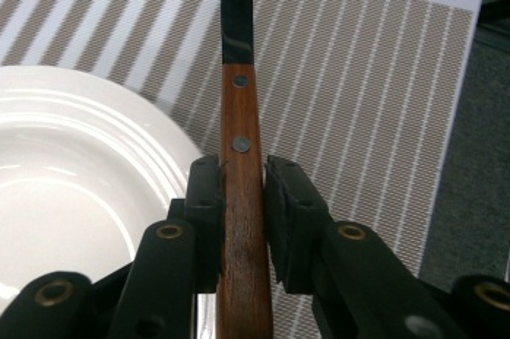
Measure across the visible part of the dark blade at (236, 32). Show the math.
Real size ≈ 1.3 cm
Edge pixels: (222, 32), (253, 32)
Size in pixels = 253 - 222 = 31 px
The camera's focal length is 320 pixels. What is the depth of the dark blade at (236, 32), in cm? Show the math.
Distance = focal length · real size / size in pixels = 320 · 1.3 / 31 = 13.4 cm
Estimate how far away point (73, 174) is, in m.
0.16
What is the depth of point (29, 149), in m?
0.16
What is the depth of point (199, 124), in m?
0.18
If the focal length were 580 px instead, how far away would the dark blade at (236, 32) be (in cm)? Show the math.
Distance = focal length · real size / size in pixels = 580 · 1.3 / 31 = 24.3 cm
